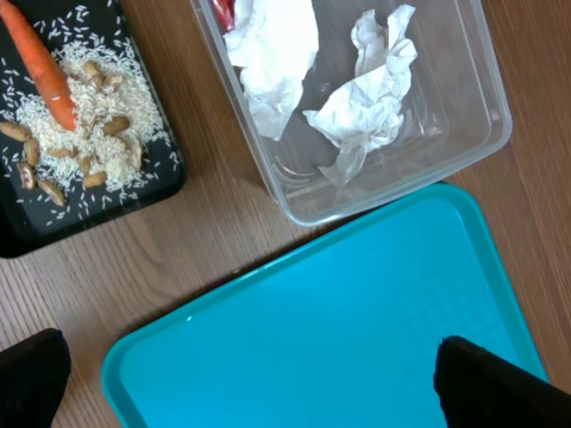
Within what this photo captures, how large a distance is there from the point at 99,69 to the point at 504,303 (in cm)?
46.8

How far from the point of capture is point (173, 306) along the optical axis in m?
0.373

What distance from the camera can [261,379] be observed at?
1.303 ft

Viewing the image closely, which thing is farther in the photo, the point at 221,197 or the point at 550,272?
the point at 550,272

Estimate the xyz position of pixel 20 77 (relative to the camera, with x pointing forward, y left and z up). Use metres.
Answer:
(0.323, 0.235, 0.121)

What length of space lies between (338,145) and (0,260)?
0.334m

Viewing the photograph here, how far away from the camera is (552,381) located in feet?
1.514

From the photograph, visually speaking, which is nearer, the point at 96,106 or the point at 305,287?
the point at 96,106

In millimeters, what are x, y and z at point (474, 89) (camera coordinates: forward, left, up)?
(313, -146, 97)

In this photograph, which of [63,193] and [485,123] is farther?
[63,193]

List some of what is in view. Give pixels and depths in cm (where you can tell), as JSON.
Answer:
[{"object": "carrot", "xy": [38, 65], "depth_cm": 30.5}, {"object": "clear tub", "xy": [394, 178]}]

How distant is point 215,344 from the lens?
385 mm

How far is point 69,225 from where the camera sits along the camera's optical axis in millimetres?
346

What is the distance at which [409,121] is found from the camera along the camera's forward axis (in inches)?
15.32

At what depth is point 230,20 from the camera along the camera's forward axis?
0.297m

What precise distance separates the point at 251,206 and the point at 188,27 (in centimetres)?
17.5

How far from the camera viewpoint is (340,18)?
0.364m

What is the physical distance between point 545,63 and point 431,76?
0.484 feet
